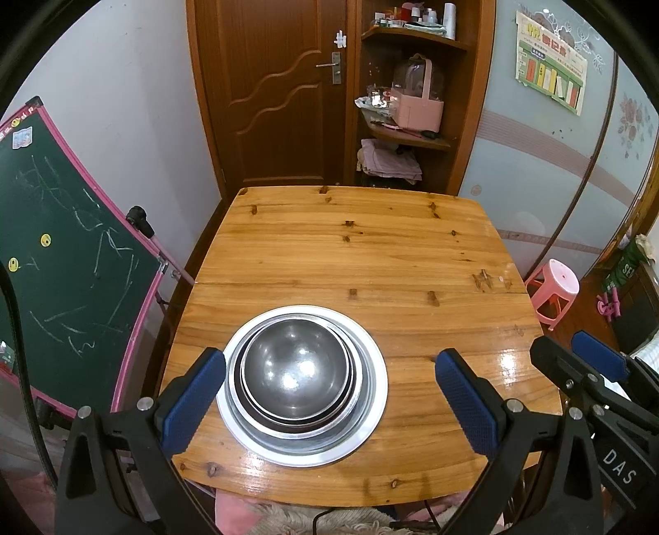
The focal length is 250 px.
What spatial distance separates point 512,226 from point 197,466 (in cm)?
141.0

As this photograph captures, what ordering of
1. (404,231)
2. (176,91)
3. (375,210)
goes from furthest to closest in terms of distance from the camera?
(176,91), (375,210), (404,231)

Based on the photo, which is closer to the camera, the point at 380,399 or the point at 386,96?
the point at 380,399

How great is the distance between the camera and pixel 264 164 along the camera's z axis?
4.850ft

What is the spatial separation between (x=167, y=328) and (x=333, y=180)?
1.32 metres

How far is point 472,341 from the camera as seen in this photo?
14.02 inches

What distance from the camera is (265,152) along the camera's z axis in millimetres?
1413

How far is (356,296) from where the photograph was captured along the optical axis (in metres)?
0.41

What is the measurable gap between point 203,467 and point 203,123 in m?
1.65

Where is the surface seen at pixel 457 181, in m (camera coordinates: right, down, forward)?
(0.496, -0.375, 0.826)

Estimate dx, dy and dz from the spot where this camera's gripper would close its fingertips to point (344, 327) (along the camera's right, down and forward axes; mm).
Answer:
(24, 34, 228)

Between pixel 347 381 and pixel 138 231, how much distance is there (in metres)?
0.67

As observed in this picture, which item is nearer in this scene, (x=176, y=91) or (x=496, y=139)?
(x=496, y=139)

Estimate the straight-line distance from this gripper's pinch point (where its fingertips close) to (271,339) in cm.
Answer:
15.5

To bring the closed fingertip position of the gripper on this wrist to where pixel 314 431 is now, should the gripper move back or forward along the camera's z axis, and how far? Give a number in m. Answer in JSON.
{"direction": "forward", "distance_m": 0.099}

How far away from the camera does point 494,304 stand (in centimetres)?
39.7

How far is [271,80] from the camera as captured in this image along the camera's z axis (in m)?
1.04

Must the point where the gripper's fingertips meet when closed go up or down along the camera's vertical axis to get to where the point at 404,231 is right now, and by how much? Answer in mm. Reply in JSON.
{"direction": "up", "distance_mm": 138}

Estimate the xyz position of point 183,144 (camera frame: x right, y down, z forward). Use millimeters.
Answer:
(-775, -727, 1061)

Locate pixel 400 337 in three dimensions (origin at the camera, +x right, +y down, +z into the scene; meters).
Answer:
(0.111, 0.087, 0.367)

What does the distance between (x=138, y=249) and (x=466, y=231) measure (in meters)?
0.84

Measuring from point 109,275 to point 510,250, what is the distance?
1671 millimetres

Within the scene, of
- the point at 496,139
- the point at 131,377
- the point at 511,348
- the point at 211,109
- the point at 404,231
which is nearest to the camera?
the point at 511,348

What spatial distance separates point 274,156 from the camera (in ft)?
4.72

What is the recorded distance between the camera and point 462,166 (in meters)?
0.77

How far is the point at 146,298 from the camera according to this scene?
1.840ft

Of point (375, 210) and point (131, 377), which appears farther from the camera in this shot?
point (131, 377)
